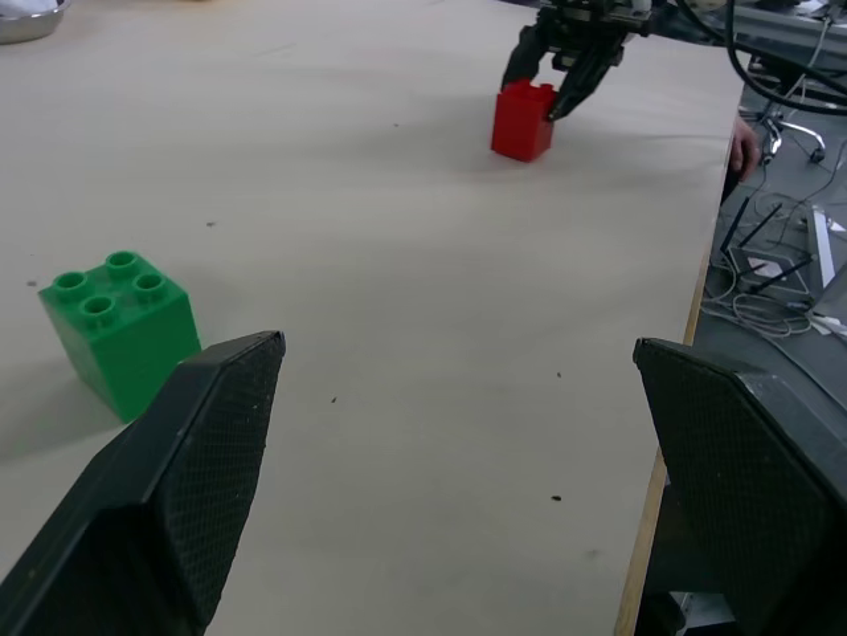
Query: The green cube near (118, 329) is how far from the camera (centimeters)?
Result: Around 15.0 centimeters
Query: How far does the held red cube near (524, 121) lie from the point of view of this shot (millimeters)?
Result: Around 333 millimeters
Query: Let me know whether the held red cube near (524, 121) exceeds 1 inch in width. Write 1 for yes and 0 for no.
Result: 1
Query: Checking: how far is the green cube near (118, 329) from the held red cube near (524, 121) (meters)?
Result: Around 0.272 meters
